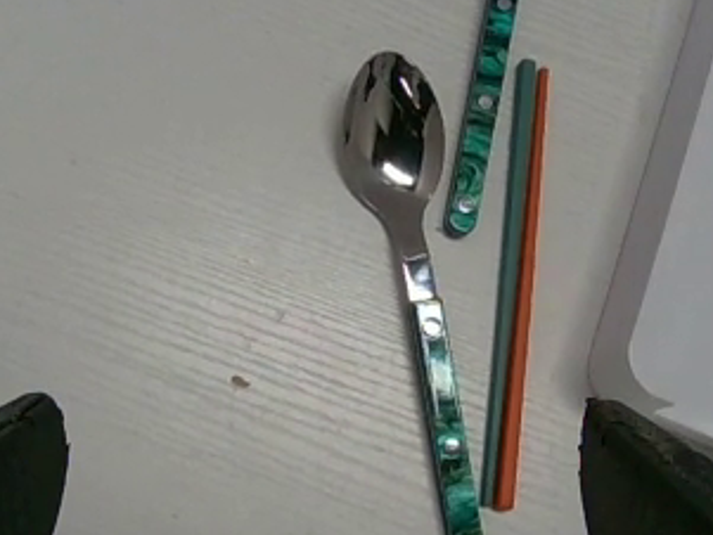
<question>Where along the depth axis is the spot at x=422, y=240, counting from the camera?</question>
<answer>About 14.6 in.</answer>
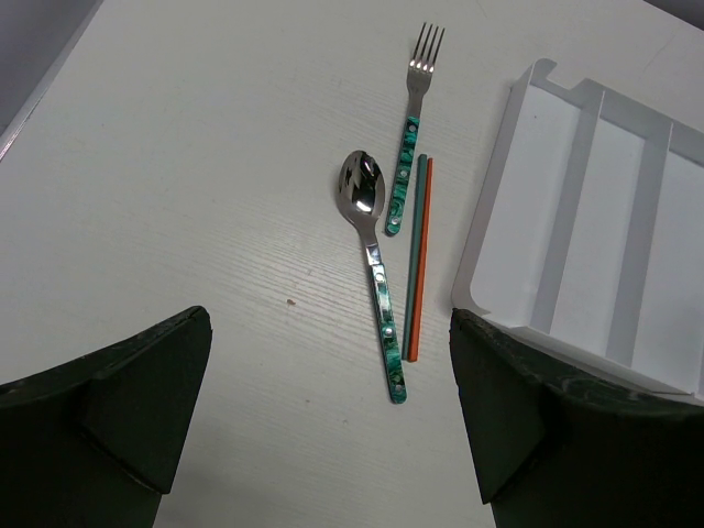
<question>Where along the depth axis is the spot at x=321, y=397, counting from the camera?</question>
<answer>About 13.5 in.</answer>
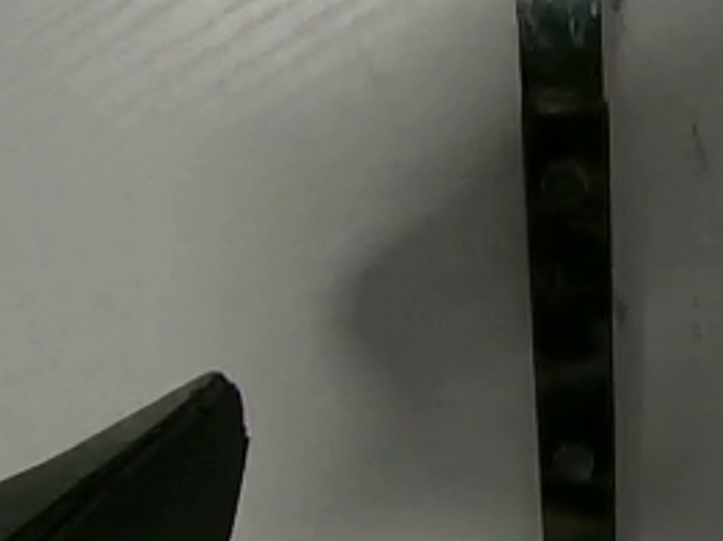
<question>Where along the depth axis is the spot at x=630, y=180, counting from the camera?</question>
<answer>About 6.2 in.</answer>
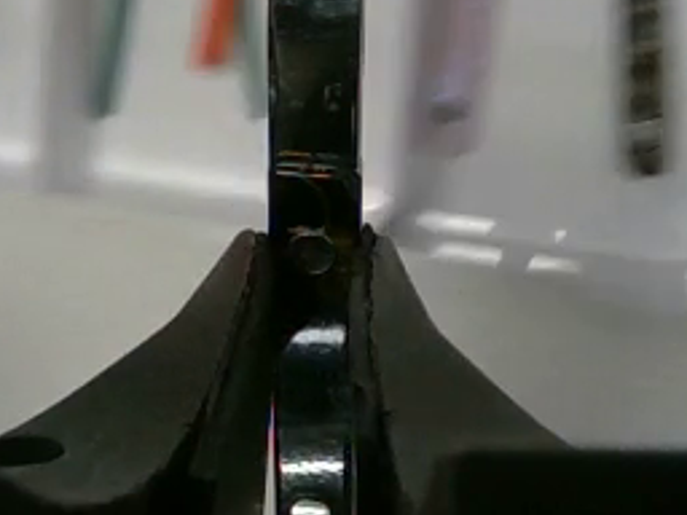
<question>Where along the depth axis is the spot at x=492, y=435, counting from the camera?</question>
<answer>About 3.2 in.</answer>
